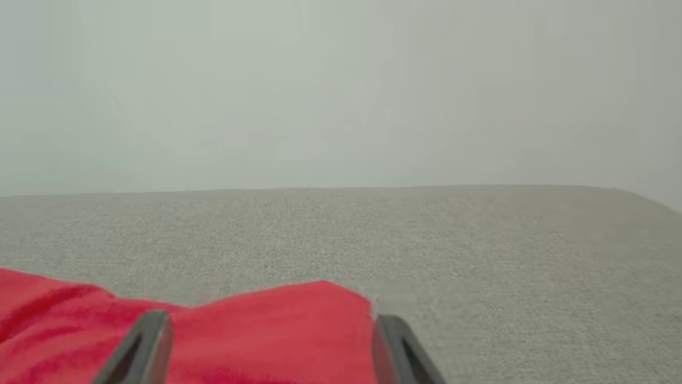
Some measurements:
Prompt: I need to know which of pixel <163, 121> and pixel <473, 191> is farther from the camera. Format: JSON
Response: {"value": "pixel <163, 121>"}

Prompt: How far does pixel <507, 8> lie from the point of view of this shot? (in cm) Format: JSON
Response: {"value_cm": 62.0}

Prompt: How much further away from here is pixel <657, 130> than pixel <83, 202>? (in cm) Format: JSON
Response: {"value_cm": 30.3}

